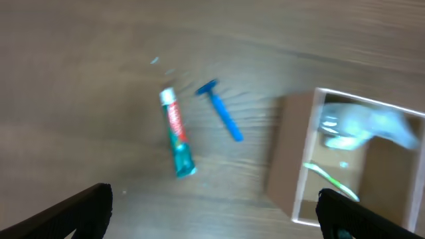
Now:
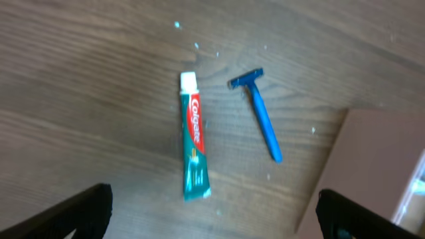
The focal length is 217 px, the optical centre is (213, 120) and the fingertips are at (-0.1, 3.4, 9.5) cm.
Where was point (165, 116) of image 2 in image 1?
[155, 121]
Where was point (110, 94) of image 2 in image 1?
[115, 111]
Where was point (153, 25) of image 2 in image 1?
[139, 62]
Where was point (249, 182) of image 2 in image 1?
[222, 159]
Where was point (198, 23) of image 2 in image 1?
[170, 56]
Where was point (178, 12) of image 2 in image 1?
[155, 51]
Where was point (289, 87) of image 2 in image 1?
[239, 88]
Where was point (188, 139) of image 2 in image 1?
[172, 134]
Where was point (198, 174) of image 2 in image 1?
[184, 158]
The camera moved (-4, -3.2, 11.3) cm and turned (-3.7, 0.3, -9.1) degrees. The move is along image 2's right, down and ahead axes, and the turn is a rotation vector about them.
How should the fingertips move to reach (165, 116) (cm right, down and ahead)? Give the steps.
Match in image 1: (155, 121)
Lens distortion: small
Without the rotation = (155, 121) rotated by (3.7, -0.3, 9.1) degrees = (155, 98)
Parallax in y = 98 − 116 = -18 px
Pixels from centre = 98 − 120 = -22 px
Depth = (focal length × move down − pixels from centre × move ahead) ÷ parallax = (217 × (-3.2) − (-22) × 11.3) ÷ (-18) = (-694.4 − (-248.6)) ÷ (-18) = -445.8 ÷ (-18) = 24.8 cm
Right of the camera = (x − centre x) × depth ÷ focal length = (165 − 213) × 24.8 ÷ 217 = -5.5 cm
Down from the camera = (y − centre y) × depth ÷ focal length = (116 − 120) × 24.8 ÷ 217 = -0.5 cm
Offset = (right, down, depth) − fingertips = (-5.5, -0.5, 24.8) − (-0.1, 3.4, 9.5) = (-5.4, -3.9, 15.3) cm
Would closing now pinch that exact spot? no
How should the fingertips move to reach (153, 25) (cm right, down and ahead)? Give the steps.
Match in image 1: (139, 62)
Lens distortion: small, but the point shifts too little to triangulate reliably
Depth ≈ 23.6 cm
Right of the camera = (x − centre x) × depth ÷ focal length = (153 − 213) × 23.6 ÷ 217 = -6.5 cm
Down from the camera = (y − centre y) × depth ÷ focal length = (25 − 120) × 23.6 ÷ 217 = -10.3 cm
Offset = (right, down, depth) − fingertips = (-6.5, -10.3, 23.6) − (-0.1, 3.4, 9.5) = (-6.4, -13.7, 14.1) cm
Would closing now pinch that exact spot? no
